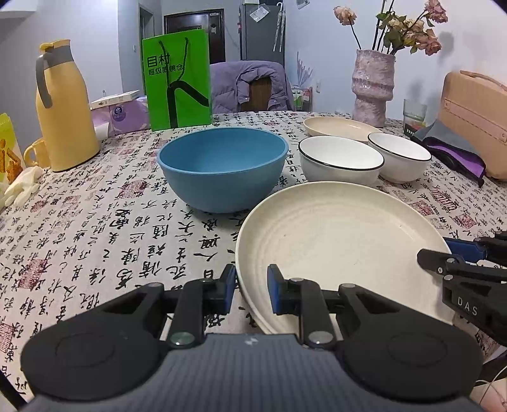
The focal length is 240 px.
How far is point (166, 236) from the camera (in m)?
0.25
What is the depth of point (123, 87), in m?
2.29
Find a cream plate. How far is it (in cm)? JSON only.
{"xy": [331, 234], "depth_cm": 22.1}
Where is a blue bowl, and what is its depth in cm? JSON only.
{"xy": [206, 156], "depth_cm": 32.8}
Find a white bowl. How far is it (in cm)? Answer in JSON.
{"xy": [407, 159], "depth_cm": 28.7}
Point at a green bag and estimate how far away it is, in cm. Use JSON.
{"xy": [175, 59], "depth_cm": 51.2}
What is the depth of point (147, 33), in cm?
294.0
